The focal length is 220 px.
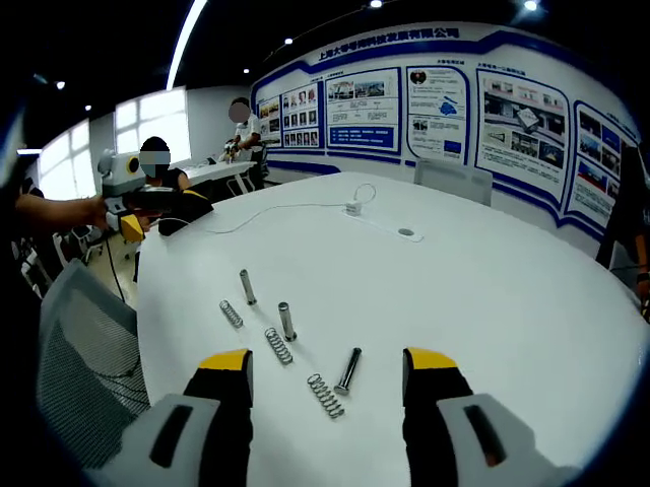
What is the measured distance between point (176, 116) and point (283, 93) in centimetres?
231.5

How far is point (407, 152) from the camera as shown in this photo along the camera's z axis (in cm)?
203.8

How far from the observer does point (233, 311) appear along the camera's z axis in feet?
0.90

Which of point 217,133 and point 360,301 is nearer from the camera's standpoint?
point 360,301

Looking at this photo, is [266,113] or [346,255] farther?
[266,113]

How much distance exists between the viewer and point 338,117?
2.47 metres

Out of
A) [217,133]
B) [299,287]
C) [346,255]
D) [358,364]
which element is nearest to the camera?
[358,364]

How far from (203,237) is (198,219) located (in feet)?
0.62

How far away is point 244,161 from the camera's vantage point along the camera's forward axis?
237.7cm

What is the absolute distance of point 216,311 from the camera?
28.4 centimetres

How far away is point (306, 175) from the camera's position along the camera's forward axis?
347.6cm

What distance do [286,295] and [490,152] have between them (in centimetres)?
209.3

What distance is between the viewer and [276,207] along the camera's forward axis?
2.252 feet

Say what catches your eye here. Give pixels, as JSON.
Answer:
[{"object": "grey chair", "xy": [85, 360]}]

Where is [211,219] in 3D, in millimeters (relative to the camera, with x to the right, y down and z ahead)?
(-388, -105, 630)

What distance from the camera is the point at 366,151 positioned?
2.43m

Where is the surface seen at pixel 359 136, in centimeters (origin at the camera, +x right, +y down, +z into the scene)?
(37.9, -144.0, 239.2)

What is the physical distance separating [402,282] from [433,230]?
0.26 metres
